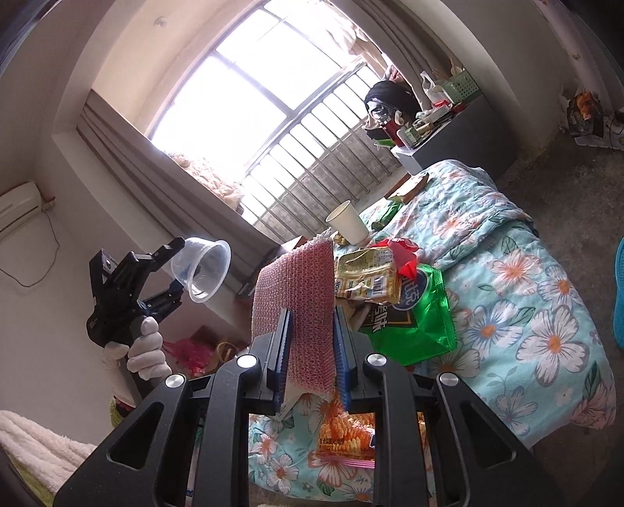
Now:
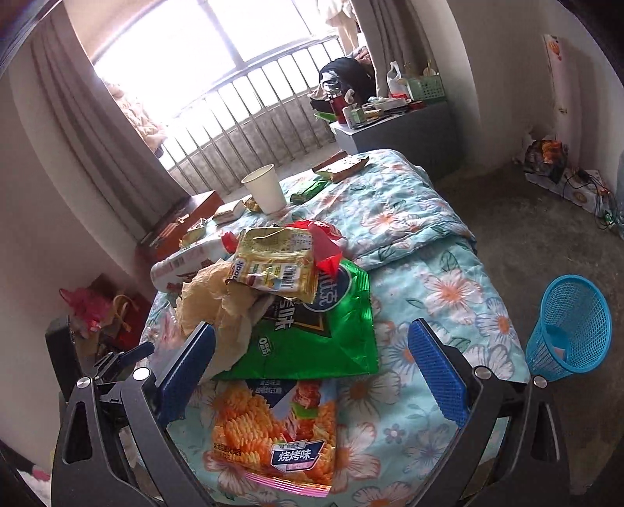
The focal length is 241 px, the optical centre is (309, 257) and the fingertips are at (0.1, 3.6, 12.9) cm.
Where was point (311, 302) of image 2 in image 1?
[397, 302]
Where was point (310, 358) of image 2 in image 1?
[403, 349]
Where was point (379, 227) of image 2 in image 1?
[448, 232]
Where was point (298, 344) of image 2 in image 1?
[392, 339]
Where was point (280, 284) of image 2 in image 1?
[372, 293]
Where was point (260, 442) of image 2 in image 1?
[361, 428]
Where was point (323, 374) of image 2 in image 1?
[415, 360]
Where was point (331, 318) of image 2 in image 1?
[416, 312]
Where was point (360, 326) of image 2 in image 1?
[439, 313]
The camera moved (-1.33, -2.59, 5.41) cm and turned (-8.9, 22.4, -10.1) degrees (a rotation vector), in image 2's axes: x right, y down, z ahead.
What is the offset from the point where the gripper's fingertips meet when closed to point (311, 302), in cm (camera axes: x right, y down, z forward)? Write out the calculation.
In image 1: (397, 302)
Lens distortion: too large to triangulate
Depth by eye ≈ 22.1 cm
Right of the camera = (x − centre x) × depth ÷ focal length = (311 − 309) × 22.1 ÷ 241 = 0.2 cm
Down from the camera = (y − centre y) × depth ÷ focal length = (302 − 257) × 22.1 ÷ 241 = 4.1 cm
From the fingertips = (right, down, depth) − fingertips = (0.2, 4.1, 22.1) − (0.1, 3.6, 12.9) = (0.1, 0.5, 9.2) cm
If I closed now, would that point be between the fingertips? no
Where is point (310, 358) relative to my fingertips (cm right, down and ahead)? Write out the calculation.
In image 1: (403, 349)
Lens distortion: too large to triangulate
Depth by eye ≈ 20.4 cm
Right of the camera ≈ 0.1 cm
Down from the camera ≈ 9.1 cm
From the fingertips = (right, down, depth) − fingertips = (0.1, 9.1, 20.4) − (0.1, 3.6, 12.9) = (0.0, 5.5, 7.5) cm
If I closed now, would that point be between the fingertips? no
